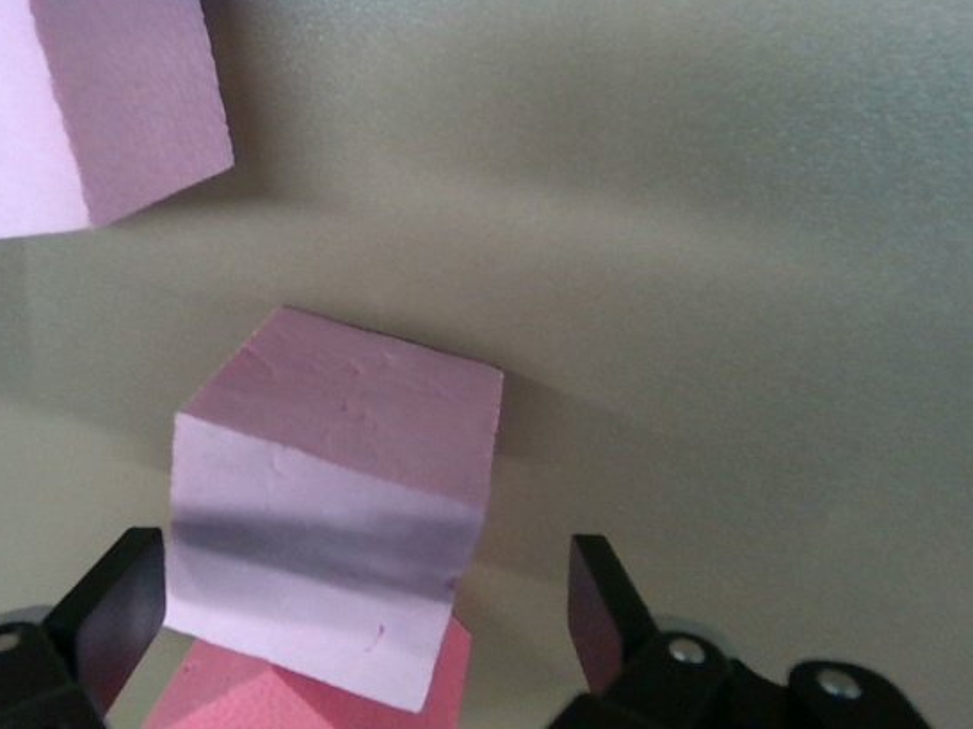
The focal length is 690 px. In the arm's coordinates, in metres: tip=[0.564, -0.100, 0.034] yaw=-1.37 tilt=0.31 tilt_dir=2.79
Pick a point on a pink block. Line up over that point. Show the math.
Pink block: pixel (221, 688)
Spot straight below the gripper: (367, 570)
Gap right in the image ≈ -0.035 m
Gap up in the image ≈ -0.030 m
Image right, in the arm's axes = (cos(yaw), sin(yaw)) = (cos(-1.37), sin(-1.37)) = (0.199, -0.980)
Image up, in the arm's axes = (-sin(yaw), cos(yaw)) = (0.980, 0.199)
Move = gap right · image right + gap up · image up = -0.035 · (0.199, -0.980) + (-0.030) · (0.980, 0.199) = (-0.036, 0.028) m
New position = tip + move = (0.564, -0.100) + (-0.036, 0.028) = (0.528, -0.072) m
Distance to move = √((-0.036)² + 0.028²) = 0.046 m
Lined up to begin with (within 0.02 m)? 0.046 ≥ 0.02, so no
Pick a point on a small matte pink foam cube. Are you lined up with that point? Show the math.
Small matte pink foam cube: pixel (331, 454)
Spot straight below the gripper: (367, 570)
Gap right in the image ≈ -0.002 m
Gap up in the image ≈ 0.042 m
Image right, in the arm's axes = (cos(yaw), sin(yaw)) = (cos(-1.37), sin(-1.37)) = (0.199, -0.980)
Image up, in the arm's axes = (-sin(yaw), cos(yaw)) = (0.980, 0.199)
Move = gap right · image right + gap up · image up = -0.002 · (0.199, -0.980) + 0.042 · (0.980, 0.199) = (0.041, 0.010) m
New position = tip + move = (0.564, -0.100) + (0.041, 0.010) = (0.605, -0.090) m
Distance to move = √(0.041² + 0.010²) = 0.042 m
Lined up (within 0.02 m)? 0.042 ≥ 0.02, so no
